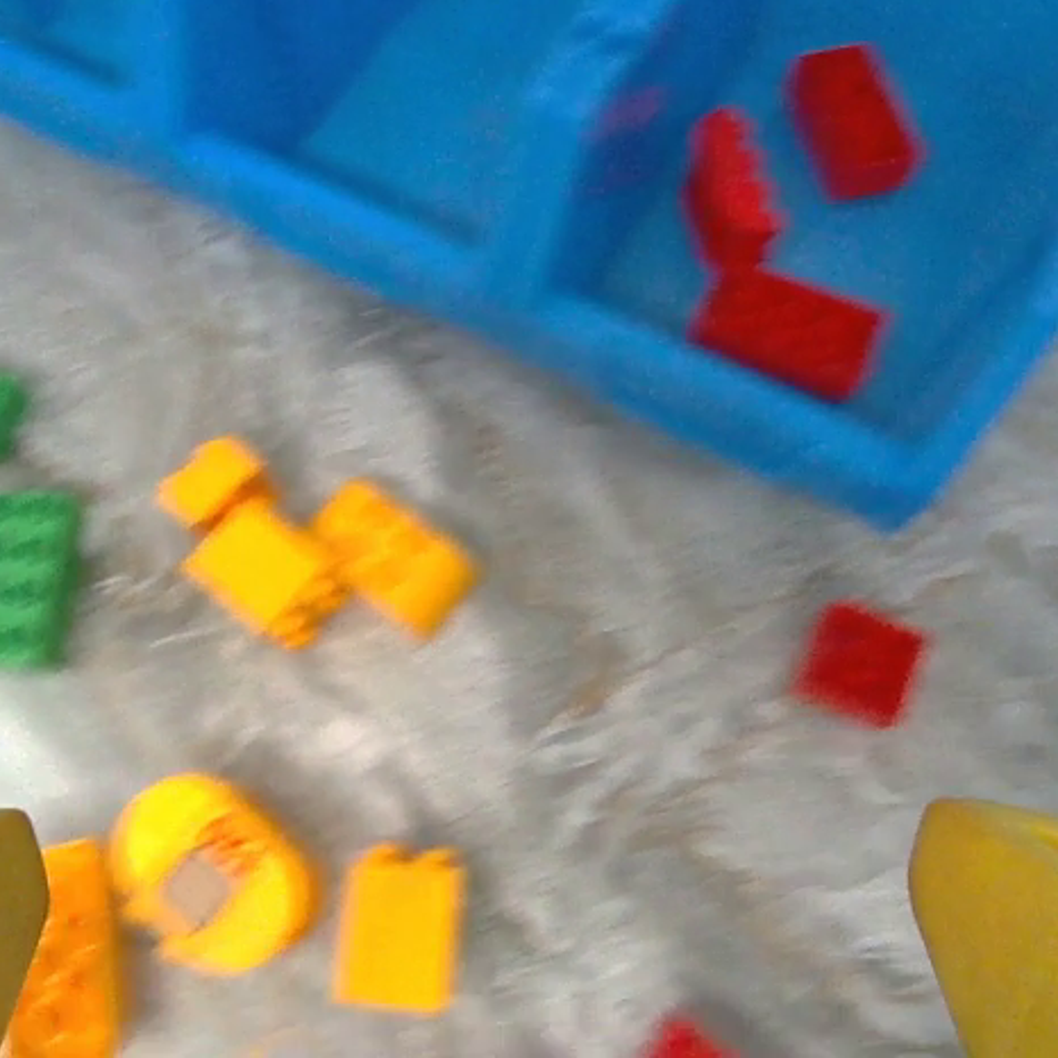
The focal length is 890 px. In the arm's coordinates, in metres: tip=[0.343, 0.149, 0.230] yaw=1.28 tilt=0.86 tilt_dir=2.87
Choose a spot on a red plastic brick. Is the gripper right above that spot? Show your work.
Red plastic brick: pixel (859, 137)
Spot straight below the gripper: (497, 888)
Gap right in the picture ≈ 0.159 m
Gap up in the picture ≈ 0.281 m
Picture right, in the arm's axes = (cos(yaw), sin(yaw)) = (cos(1.28), sin(1.28)) = (0.287, 0.958)
Picture up, in the arm's axes = (-sin(yaw), cos(yaw)) = (-0.958, 0.287)
Move = gap right * picture right + gap up * picture up = 0.159 * (0.287, 0.958) + 0.281 * (-0.958, 0.287) = (-0.224, 0.233) m
Goal = tip + move = (0.343, 0.149) + (-0.224, 0.233) = (0.119, 0.382) m
Length of the move = sqrt((-0.224)^2 + 0.233^2) = 0.323 m
Lined up (within 0.02 m)? 0.323 >= 0.02, so no
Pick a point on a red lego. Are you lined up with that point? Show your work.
Red lego: pixel (777, 325)
Spot straight below the gripper: (497, 888)
Gap right in the picture ≈ 0.111 m
Gap up in the picture ≈ 0.190 m
Picture right, in the arm's axes = (cos(yaw), sin(yaw)) = (cos(1.28), sin(1.28)) = (0.287, 0.958)
Picture up, in the arm's axes = (-sin(yaw), cos(yaw)) = (-0.958, 0.287)
Move = gap right * picture right + gap up * picture up = 0.111 * (0.287, 0.958) + 0.190 * (-0.958, 0.287) = (-0.150, 0.161) m
Goal = tip + move = (0.343, 0.149) + (-0.150, 0.161) = (0.193, 0.310) m
Length of the move = sqrt((-0.150)^2 + 0.161^2) = 0.220 m
Lined up (within 0.02 m)? 0.220 >= 0.02, so no
